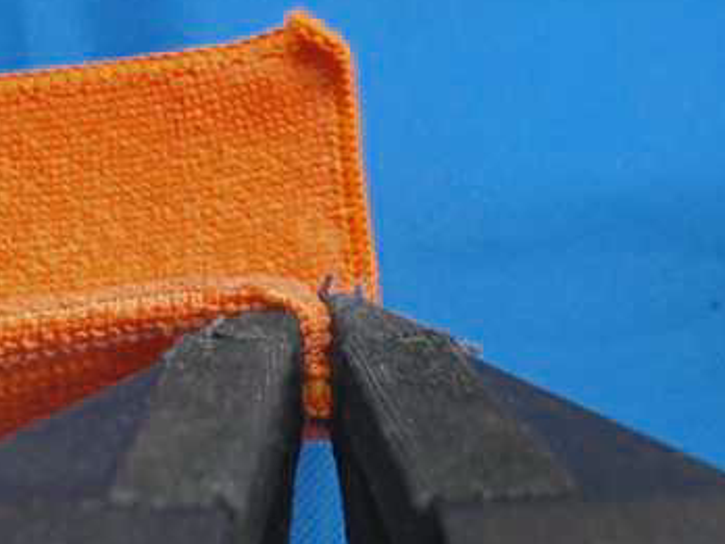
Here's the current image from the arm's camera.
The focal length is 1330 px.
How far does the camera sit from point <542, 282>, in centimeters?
Somewhere near 25.0 cm.
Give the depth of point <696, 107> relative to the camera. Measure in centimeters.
Roughly 27.0 cm from the viewpoint.
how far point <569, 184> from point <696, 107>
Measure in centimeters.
roughly 3.3 cm
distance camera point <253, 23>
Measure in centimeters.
Point <253, 23> sits about 26.6 cm away.
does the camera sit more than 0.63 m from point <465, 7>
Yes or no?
No
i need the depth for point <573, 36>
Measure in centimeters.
Approximately 27.4 cm.
